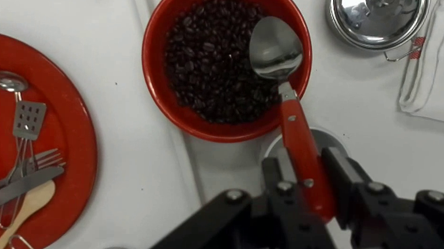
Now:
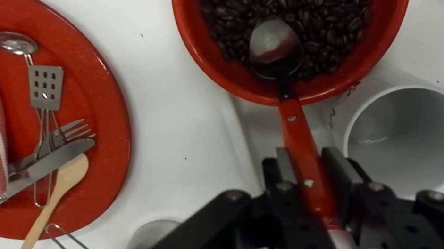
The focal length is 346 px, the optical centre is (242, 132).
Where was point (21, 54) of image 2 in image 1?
[13, 91]
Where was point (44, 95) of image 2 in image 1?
[26, 127]
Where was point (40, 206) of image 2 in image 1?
[3, 228]
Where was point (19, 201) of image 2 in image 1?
out of view
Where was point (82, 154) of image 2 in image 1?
[50, 180]
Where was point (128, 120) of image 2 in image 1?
[96, 151]
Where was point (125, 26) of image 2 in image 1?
[103, 76]
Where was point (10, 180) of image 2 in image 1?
out of view
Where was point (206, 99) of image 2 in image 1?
[164, 137]
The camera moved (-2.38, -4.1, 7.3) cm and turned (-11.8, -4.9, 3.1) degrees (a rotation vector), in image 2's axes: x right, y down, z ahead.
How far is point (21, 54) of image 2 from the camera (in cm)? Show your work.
Match in image 1: (13, 91)
Lens distortion: small
Without the rotation = (13, 91) rotated by (11.8, 4.9, -3.1) degrees = (41, 32)
Shift in y = 32 - 54 = -22 px
Pixels from centre = 32 - 132 = -100 px
Depth = (focal length × move down - pixels from centre × move ahead) / shift = (346 × (-4.1) - (-100) × 7.3) / (-22) = (-1418.6 - (-730)) / (-22) = -688.6 / (-22) = 31.3 cm
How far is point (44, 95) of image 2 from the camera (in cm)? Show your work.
Match in image 1: (26, 127)
Lens distortion: small
Without the rotation = (26, 127) rotated by (11.8, 4.9, -3.1) degrees = (59, 67)
Shift in y = 67 - 95 = -28 px
Pixels from centre = 67 - 132 = -65 px
Depth = (focal length × move down - pixels from centre × move ahead) / shift = (346 × (-4.1) - (-65) × 7.3) / (-28) = (-1418.6 - (-474.5)) / (-28) = -944.1 / (-28) = 33.7 cm
